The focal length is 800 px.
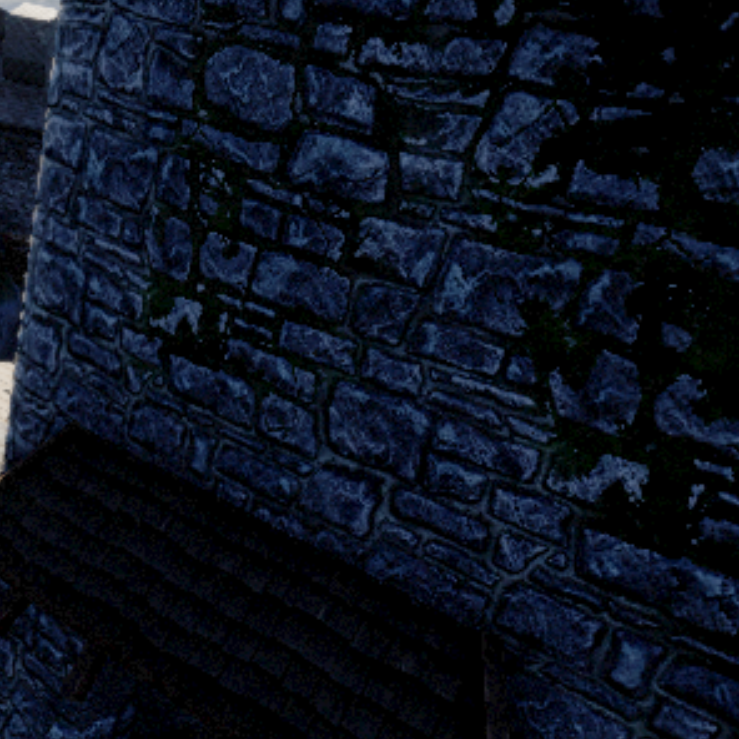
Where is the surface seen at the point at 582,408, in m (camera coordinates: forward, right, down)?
(5.27, 1.26, 0.26)

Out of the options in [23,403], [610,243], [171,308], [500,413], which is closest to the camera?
[610,243]

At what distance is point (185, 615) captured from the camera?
20.3 feet

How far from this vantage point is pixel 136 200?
6.77m

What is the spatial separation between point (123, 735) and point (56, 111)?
21.6 ft

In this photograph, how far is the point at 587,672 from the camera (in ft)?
17.6

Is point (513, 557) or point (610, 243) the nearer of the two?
point (610, 243)

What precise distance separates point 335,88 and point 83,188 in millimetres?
2625

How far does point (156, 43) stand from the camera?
655 centimetres

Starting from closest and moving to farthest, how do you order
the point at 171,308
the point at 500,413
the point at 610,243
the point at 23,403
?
the point at 610,243
the point at 500,413
the point at 171,308
the point at 23,403

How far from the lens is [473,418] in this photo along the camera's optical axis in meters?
5.58

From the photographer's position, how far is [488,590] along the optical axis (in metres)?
5.61

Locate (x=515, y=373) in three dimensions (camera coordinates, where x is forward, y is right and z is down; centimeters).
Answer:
(543, 89, 4)

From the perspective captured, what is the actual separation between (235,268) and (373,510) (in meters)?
2.18

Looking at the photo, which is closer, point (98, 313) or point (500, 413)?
point (500, 413)

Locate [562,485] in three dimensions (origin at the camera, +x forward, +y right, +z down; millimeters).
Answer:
(5349, 1172, 754)

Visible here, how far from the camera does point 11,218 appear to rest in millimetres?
25159

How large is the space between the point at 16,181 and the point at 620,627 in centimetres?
2486

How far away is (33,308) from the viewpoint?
24.6 ft

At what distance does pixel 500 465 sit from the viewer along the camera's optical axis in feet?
18.1

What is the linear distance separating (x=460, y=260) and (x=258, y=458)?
2.21 meters

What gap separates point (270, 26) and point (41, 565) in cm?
486

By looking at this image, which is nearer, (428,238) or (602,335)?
(602,335)
